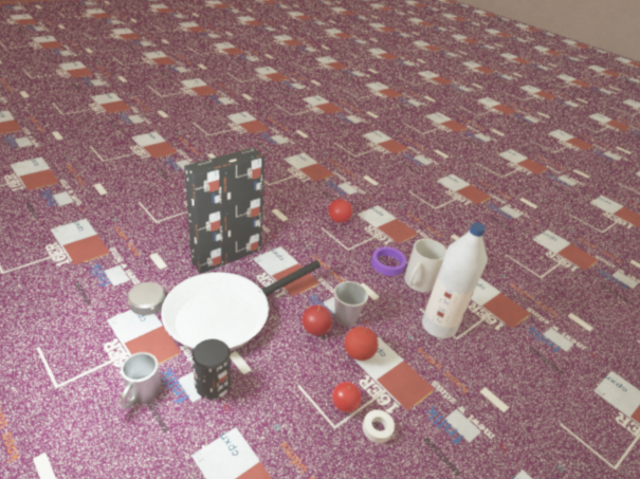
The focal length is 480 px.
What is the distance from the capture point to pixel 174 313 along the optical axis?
1131mm

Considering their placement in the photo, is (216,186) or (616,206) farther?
(616,206)

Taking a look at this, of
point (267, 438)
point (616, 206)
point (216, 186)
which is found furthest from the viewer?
point (616, 206)

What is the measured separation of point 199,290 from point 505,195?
1145 mm

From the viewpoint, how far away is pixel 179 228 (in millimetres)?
1397

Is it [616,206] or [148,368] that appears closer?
[148,368]

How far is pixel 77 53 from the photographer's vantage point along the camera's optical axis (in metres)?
2.347

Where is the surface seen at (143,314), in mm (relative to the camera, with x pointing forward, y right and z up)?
(1126, -412, -175)

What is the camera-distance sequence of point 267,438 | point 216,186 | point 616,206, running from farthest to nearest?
point 616,206 > point 216,186 > point 267,438

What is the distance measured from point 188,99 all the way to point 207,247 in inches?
42.90

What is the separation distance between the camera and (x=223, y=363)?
92.8 cm

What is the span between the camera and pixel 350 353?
3.518 ft

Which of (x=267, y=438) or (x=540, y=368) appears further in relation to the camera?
(x=540, y=368)

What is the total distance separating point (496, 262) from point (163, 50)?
2.003m

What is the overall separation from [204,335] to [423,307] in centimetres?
55.6

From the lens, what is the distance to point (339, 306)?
3.730 ft

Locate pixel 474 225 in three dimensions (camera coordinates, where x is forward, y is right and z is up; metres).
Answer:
(1.023, 0.325, 0.029)

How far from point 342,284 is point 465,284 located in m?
0.288

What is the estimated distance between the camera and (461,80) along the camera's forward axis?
263.7cm

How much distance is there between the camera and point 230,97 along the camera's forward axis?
213.9cm

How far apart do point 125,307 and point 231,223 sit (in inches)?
12.64

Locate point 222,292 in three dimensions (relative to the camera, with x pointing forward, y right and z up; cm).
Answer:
(121.5, -24.5, -13.3)

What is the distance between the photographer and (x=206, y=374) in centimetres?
92.8
